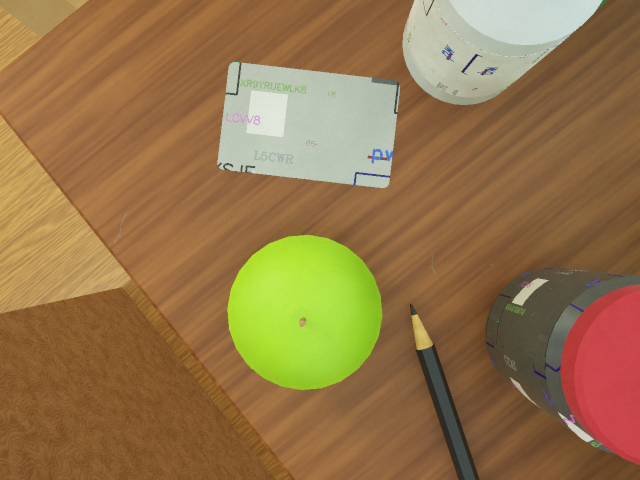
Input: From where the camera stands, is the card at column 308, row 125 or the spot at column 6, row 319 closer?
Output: The card at column 308, row 125.
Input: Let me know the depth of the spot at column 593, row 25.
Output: 29.5 centimeters.
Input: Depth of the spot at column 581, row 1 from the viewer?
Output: 19.7 centimeters.
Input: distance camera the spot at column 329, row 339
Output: 23.3 centimeters.
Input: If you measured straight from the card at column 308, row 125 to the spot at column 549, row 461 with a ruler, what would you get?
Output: 20.5 centimeters.
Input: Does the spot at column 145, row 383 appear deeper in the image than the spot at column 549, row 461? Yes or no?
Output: Yes.
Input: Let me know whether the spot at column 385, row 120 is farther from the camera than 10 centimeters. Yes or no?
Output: Yes.
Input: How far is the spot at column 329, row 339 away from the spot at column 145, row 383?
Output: 79.0 centimeters.
